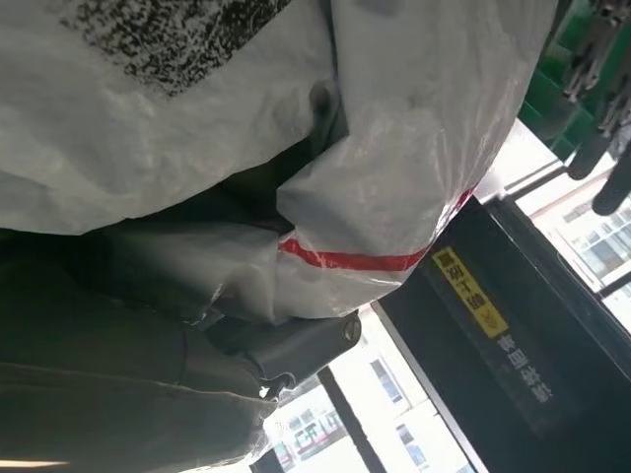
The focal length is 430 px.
Seen from the camera, pixel 578,450 lies at a depth of 29.6cm.
Pixel 525,422 sits 30.7cm from the camera.
Seen from the camera, pixel 583,406 lies at a depth of 30.9cm.
The camera's distance to pixel 357,382 comes out to 202.5cm.
When pixel 468,433 and pixel 428,269 are compared by distance to the camera, the closer is pixel 468,433.
Between pixel 525,422 and pixel 583,406, the distance is 4.5cm.
Looking through the camera, pixel 467,363 is about 32.8cm away.
